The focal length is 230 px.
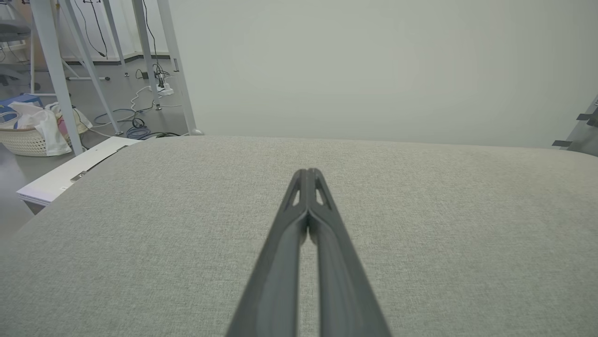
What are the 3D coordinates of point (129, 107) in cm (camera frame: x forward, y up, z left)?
(153.7, 36.0, 115.6)

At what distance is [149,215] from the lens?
27.8cm

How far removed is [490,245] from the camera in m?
0.247

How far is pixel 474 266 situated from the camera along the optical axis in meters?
0.227

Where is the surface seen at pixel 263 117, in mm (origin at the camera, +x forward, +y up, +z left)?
(692, 129, 104)

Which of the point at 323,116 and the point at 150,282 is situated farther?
the point at 323,116

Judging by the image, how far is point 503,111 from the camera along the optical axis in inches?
24.66

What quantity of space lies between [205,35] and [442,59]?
23.61 inches

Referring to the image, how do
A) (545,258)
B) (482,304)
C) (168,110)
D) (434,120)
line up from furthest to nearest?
1. (168,110)
2. (434,120)
3. (545,258)
4. (482,304)

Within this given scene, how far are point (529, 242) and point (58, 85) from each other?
1.320 metres

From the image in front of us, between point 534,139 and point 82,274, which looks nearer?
point 82,274

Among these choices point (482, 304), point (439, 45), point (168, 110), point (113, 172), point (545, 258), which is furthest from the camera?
point (168, 110)

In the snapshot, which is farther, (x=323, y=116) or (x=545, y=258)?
(x=323, y=116)

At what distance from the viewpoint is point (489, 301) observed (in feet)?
0.655

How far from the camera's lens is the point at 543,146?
0.680 m

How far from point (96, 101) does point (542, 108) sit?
2404 millimetres

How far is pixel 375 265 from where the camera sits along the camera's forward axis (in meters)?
0.228

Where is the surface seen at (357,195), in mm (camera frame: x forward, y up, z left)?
(309, -49, -81)

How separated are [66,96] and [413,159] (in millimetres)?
1185

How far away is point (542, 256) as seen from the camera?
0.235 metres

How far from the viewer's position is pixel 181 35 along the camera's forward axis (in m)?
0.574

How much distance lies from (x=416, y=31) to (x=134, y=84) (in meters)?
2.231

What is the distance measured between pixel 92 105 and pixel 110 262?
1.902 metres
